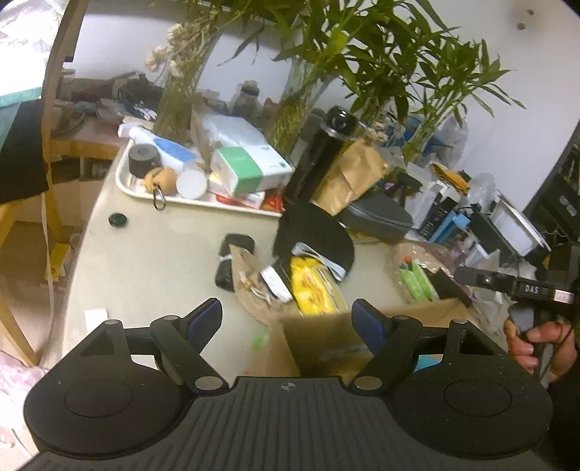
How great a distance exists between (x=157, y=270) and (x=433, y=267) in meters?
0.624

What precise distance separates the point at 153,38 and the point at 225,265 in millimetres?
937

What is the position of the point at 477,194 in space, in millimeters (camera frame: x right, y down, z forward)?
(731, -179, 832)

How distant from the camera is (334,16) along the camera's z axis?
0.381m

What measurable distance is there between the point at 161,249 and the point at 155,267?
3.4cm

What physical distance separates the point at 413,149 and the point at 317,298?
67.2cm

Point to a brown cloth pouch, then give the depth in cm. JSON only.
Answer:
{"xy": [250, 286], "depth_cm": 32.8}

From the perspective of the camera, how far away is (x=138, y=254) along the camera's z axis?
32.5 centimetres

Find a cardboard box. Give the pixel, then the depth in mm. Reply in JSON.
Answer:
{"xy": [326, 337], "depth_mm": 189}

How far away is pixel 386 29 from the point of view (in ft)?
1.514

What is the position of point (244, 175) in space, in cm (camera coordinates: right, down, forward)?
(-7.3, -10.8, 43.1)

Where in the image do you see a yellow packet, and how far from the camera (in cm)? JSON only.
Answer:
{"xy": [315, 286], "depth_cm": 33.6}

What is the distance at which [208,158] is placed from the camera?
488 mm

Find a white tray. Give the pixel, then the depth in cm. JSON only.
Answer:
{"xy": [136, 191], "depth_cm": 38.8}

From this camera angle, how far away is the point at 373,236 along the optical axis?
24.23 inches

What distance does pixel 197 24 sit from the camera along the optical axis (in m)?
0.249

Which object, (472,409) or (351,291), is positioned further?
(351,291)

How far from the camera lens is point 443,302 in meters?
0.255

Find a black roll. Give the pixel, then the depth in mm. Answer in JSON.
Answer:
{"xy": [224, 275], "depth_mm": 342}

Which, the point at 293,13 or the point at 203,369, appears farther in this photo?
the point at 293,13

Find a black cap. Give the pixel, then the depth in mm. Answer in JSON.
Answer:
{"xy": [312, 236], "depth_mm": 379}

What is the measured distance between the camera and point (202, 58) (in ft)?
1.371
